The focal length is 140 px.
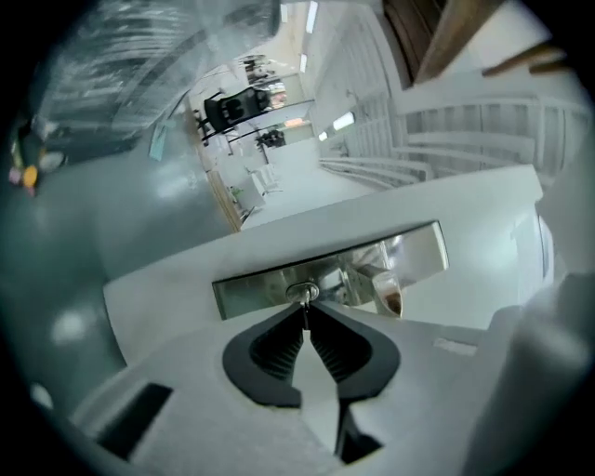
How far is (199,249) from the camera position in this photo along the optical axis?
0.212 meters

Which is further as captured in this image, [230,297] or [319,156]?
[319,156]

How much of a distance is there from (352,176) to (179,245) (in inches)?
129.77

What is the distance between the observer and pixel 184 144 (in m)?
1.122

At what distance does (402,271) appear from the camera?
16.5 centimetres

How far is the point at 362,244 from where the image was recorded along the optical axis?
0.175 m

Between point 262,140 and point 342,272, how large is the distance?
547.1cm

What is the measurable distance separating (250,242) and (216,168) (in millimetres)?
2315

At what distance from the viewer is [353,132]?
2528 mm

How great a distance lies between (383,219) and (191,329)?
375 millimetres

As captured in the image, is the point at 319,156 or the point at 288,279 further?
the point at 319,156

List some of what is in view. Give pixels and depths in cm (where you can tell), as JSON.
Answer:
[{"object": "thin key", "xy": [304, 299]}, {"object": "steel lock plate", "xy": [252, 288], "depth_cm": 18.4}]

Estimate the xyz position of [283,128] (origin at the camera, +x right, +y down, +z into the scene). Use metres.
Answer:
(-0.587, -3.797, 4.259)

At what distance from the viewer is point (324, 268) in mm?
175

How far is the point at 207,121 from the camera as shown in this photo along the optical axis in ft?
4.757

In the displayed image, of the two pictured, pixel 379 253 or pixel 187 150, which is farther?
pixel 187 150

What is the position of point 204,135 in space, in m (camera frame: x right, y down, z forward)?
(-1.405, -1.496, 1.589)

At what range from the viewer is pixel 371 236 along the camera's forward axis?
0.179 meters
